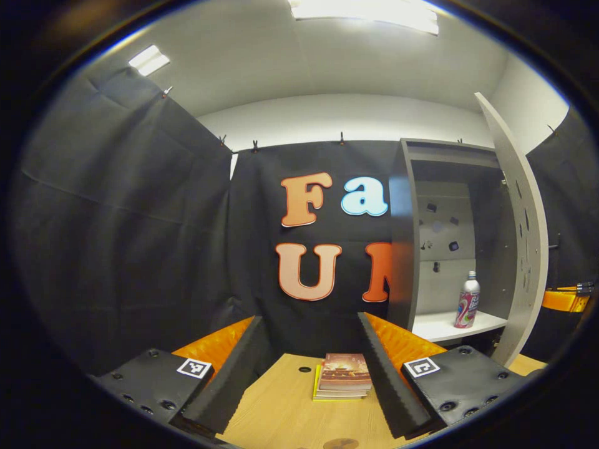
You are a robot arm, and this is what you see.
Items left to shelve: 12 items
### how far between the surface at [322, 302] and the white bottle at [467, 300]
I need it in m. Format: JSON
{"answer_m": 0.51}

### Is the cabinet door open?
Yes, it is open.

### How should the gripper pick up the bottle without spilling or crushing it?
Grip it gently around the middle and keep it upright.

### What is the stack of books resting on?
A light wooden surface

### How far from the camera would you say the surface at [352, 124] is, in m? Format: JSON
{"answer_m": 1.38}

### I'd like to know how much farther the surface at [373, 167] is than the white bottle at [467, 300] from where the camera is. I need it in m. Format: JSON
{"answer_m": 0.41}

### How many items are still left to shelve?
12 items

### is the surface at [322, 302] further away than 0.4 m from cam
Format: JSON
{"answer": true}

